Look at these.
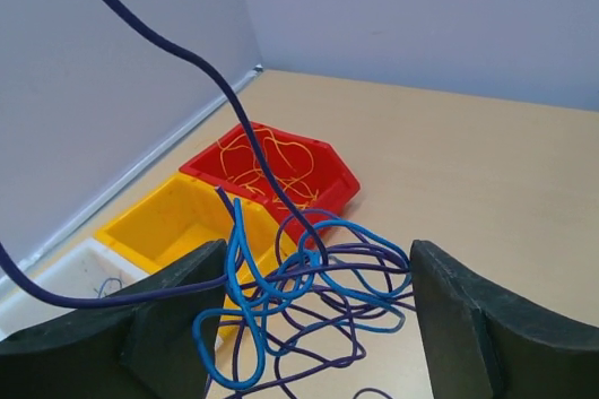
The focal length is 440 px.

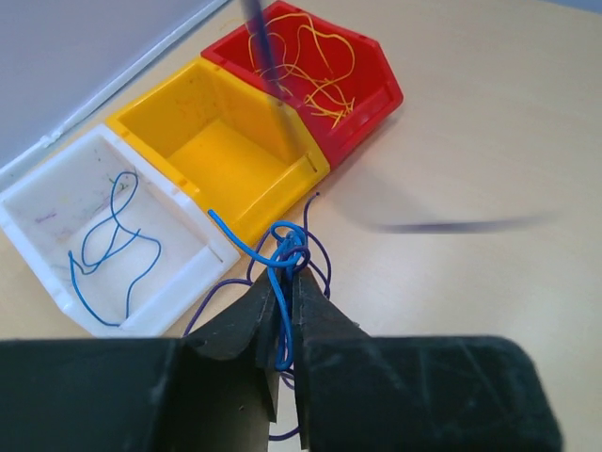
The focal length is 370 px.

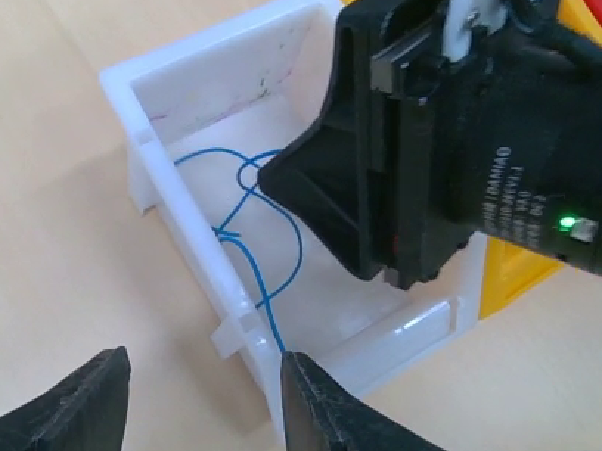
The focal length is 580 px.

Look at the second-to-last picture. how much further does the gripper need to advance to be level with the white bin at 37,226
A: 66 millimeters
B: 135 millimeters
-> B
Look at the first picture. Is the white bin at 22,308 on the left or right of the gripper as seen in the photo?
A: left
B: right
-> A
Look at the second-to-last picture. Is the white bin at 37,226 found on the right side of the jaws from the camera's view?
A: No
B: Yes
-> A
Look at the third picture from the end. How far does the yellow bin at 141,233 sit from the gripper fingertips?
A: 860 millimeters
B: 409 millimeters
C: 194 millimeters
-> B
